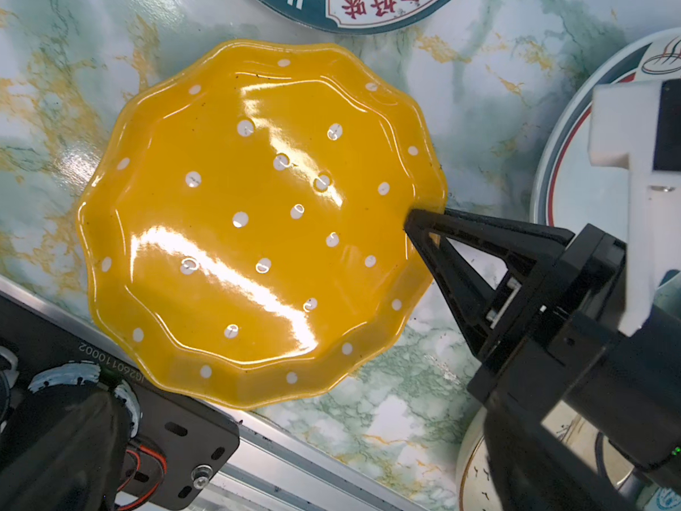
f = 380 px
Question: Is the gripper more to the left than the yellow white-dotted scalloped plate at column 259, row 277 is? Answer yes or no.
Answer: No.

Question: How far forward, along the gripper's axis, is the yellow white-dotted scalloped plate at column 259, row 277 from the tips of the jaws in mm? Roughly is fine.
Answer: Looking down the gripper's axis, the fingertips are behind the yellow white-dotted scalloped plate at column 259, row 277 by 123 mm.

